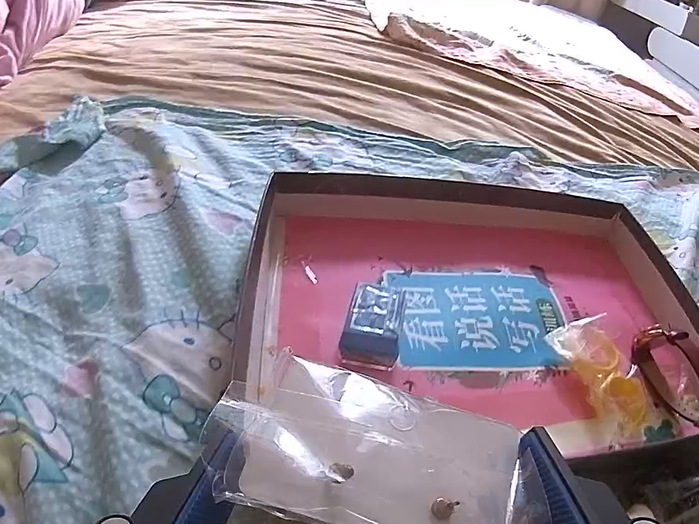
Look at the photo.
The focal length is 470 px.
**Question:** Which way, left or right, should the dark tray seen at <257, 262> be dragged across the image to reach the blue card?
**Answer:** Right

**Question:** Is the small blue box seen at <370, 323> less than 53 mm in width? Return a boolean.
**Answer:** True

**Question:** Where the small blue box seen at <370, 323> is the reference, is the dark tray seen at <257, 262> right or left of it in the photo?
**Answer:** Left

